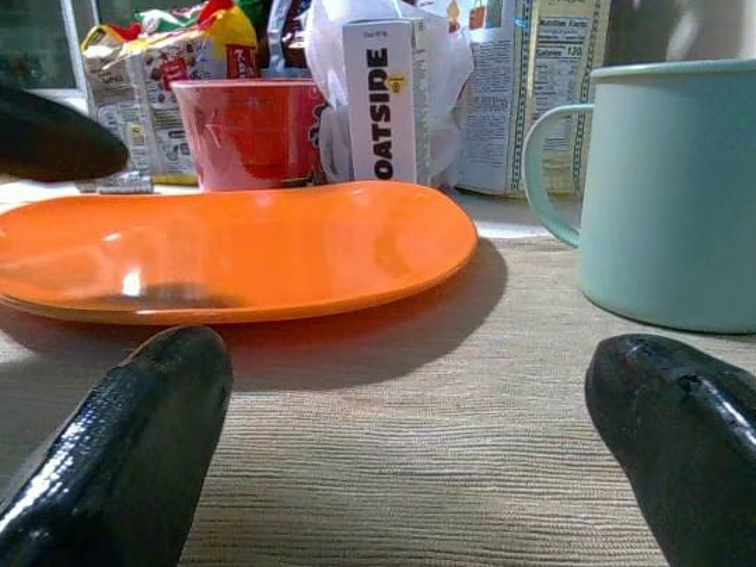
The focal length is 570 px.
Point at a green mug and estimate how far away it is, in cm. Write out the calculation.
Location: (704, 192)
Endpoints: (669, 63), (669, 328)
Size in pixels = 328 − 63 = 265 px
Physical size ≈ 8.1 cm
Distance from the camera = focal length × physical size / size in pixels = 570 × 8.1 / 265 = 17.4 cm
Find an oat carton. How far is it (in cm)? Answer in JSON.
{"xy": [389, 100], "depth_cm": 35.4}
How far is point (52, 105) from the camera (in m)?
0.165
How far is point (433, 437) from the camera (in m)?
0.129
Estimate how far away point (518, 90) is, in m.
0.371
